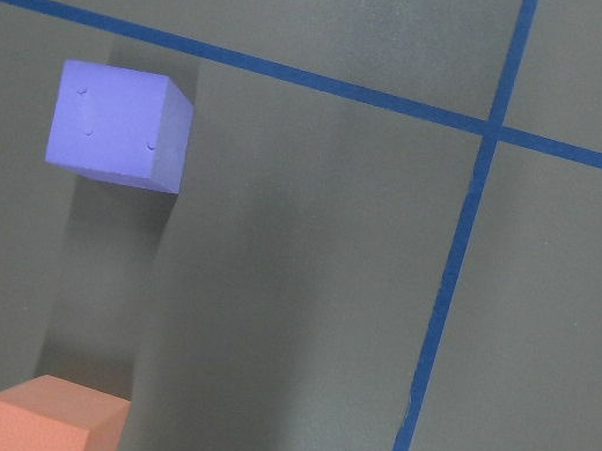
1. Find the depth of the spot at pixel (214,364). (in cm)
About 35.1 centimetres from the camera.
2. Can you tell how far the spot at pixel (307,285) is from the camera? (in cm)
It's 35.2 centimetres away.
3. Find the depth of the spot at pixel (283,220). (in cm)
I'd estimate 35.6 centimetres.
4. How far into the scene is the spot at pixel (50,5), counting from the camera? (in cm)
That's 37.2 centimetres.
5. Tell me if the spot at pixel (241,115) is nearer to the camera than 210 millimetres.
nope
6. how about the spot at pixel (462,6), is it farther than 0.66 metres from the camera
nope
